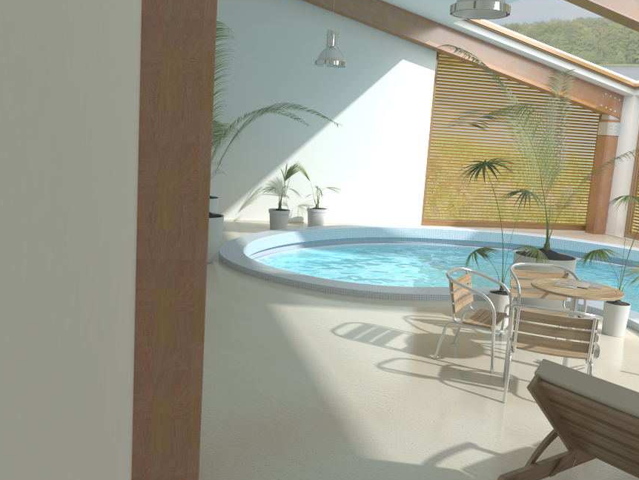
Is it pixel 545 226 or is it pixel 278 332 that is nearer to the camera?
pixel 278 332

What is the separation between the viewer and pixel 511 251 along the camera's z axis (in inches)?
524

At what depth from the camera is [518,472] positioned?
305 centimetres

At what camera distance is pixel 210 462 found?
3585 millimetres

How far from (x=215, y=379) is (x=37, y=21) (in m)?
4.60

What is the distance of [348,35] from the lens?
1319cm

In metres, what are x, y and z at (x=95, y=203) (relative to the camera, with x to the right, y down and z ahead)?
(-0.27, -0.04, 0.77)

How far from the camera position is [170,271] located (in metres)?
2.82

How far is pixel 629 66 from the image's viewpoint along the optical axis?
62.0 ft

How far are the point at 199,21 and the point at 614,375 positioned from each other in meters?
4.53

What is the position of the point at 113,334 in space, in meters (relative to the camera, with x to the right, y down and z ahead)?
(-0.38, 0.17, 1.19)

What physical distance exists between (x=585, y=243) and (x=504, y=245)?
153cm

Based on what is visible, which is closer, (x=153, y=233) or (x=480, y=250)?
(x=153, y=233)

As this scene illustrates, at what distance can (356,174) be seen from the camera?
1372 cm

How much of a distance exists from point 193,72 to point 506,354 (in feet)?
11.5

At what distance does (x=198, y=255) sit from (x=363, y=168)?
11098 mm

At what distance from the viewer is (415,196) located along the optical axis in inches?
556

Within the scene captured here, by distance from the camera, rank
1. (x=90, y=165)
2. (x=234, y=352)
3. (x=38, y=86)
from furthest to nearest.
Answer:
(x=234, y=352)
(x=90, y=165)
(x=38, y=86)

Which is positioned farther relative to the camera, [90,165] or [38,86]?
[90,165]

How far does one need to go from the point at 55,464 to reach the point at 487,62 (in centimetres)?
1419

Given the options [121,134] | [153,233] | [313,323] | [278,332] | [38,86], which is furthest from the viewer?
[313,323]

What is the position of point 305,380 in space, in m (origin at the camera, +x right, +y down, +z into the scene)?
(-0.11, 1.04, 4.90)

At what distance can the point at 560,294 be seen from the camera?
511 cm
